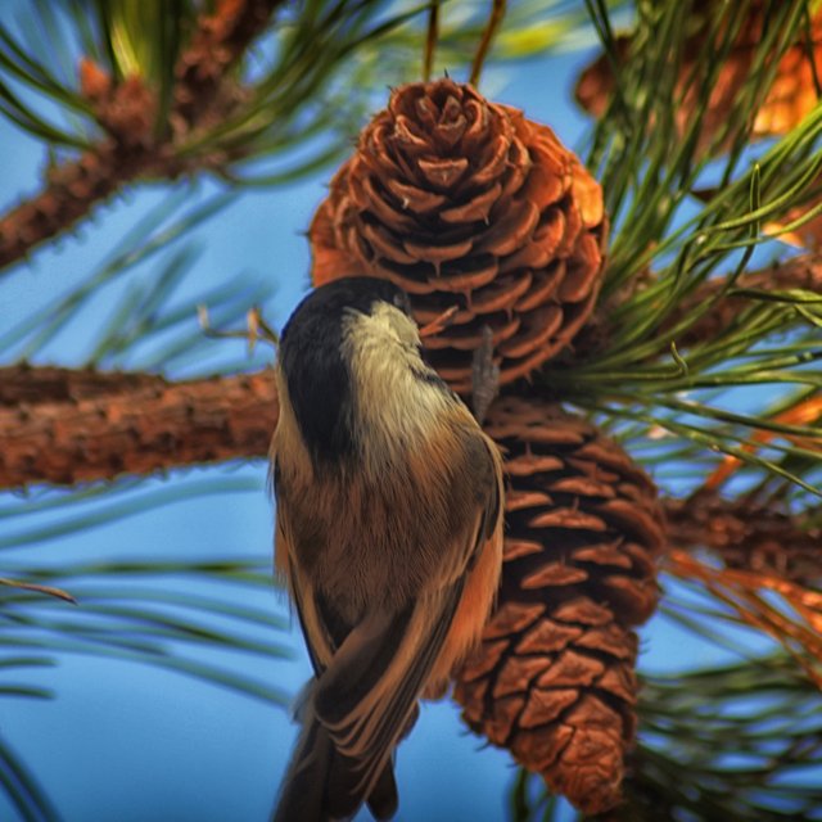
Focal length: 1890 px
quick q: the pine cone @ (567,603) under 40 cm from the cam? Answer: yes
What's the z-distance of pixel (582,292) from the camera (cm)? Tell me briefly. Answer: Around 34.6 cm.
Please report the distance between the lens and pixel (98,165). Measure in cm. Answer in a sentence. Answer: The camera is 46.4 cm from pixel (98,165).
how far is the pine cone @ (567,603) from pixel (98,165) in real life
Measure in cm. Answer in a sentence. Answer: I get 18.9 cm.
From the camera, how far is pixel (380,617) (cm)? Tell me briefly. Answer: 32.5 cm, roughly.
